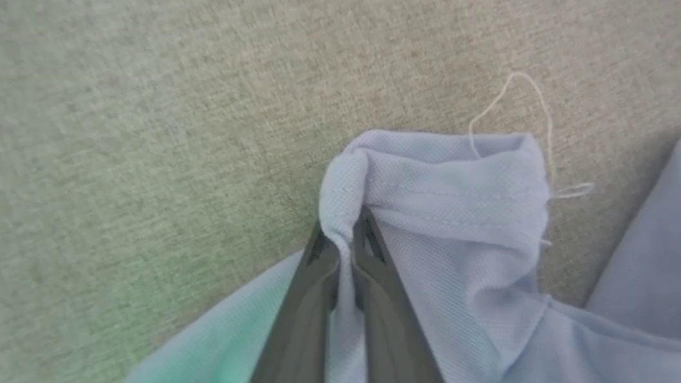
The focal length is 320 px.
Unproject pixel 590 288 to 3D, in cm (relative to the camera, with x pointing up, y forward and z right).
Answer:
(-3.7, 11.7, 9.6)

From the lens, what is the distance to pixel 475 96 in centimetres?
10.5

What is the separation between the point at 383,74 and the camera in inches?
3.96

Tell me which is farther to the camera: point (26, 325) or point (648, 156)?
point (648, 156)

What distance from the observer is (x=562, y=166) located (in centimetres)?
11.0

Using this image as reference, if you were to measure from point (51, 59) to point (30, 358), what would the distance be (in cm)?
8.7

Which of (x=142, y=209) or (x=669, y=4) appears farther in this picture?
(x=669, y=4)

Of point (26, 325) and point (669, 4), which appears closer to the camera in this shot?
point (26, 325)

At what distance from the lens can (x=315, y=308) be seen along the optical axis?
0.221 ft

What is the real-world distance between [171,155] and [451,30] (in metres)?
0.098

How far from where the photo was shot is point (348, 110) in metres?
0.100

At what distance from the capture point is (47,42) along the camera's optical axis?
0.293 feet

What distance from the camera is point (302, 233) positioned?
100 millimetres

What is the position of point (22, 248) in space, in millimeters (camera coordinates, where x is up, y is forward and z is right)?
(-16, 92, -90)

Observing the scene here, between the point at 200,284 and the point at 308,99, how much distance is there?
0.064m

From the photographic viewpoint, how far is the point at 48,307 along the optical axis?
0.094 metres

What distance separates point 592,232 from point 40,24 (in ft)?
0.640

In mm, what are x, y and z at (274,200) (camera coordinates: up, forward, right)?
(-3, 99, -20)

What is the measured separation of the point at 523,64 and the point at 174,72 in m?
0.116

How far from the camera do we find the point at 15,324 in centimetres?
9.3

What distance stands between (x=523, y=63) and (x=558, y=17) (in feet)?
0.082
